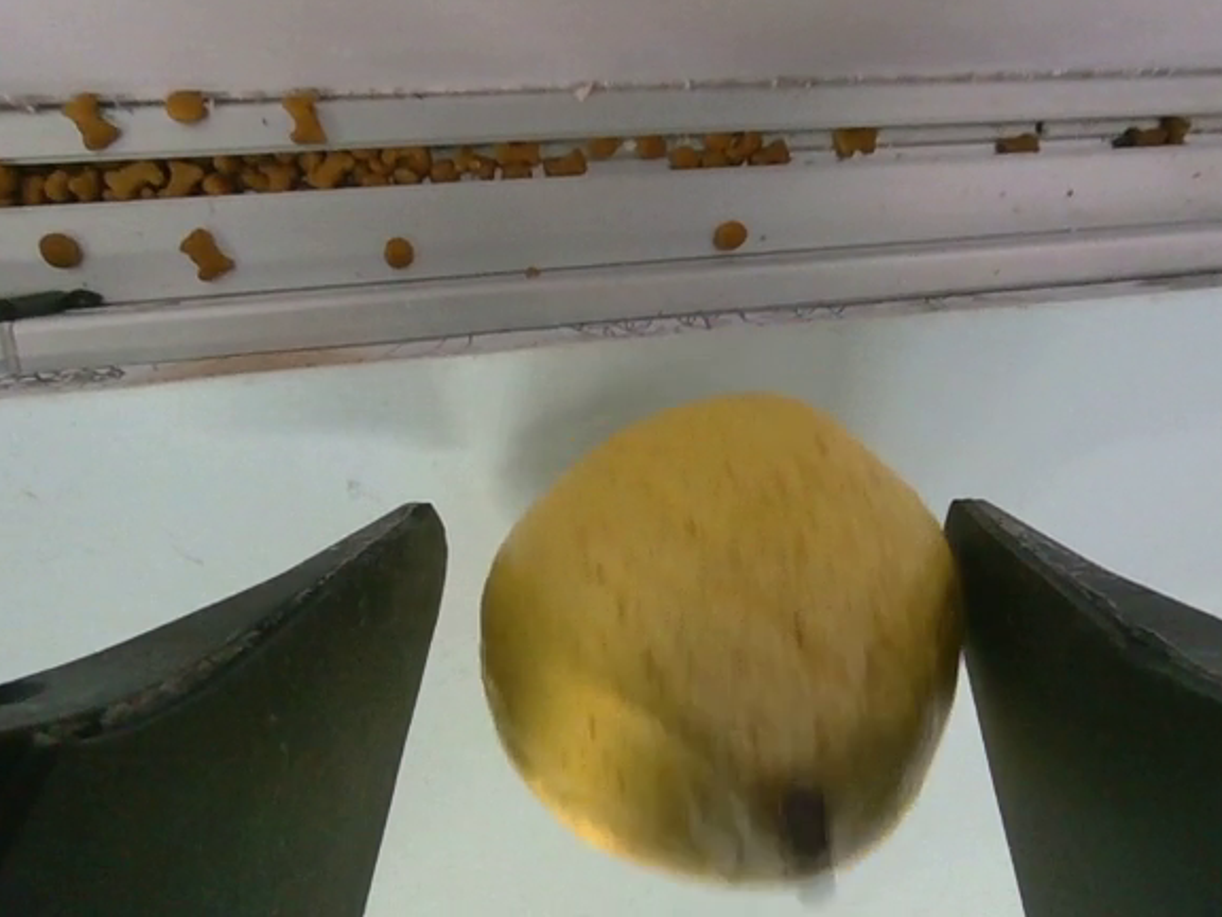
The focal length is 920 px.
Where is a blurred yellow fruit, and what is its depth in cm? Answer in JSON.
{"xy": [718, 631], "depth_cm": 11.4}
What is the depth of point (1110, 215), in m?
0.24
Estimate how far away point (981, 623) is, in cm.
13.0
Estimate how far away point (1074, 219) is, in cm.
24.0
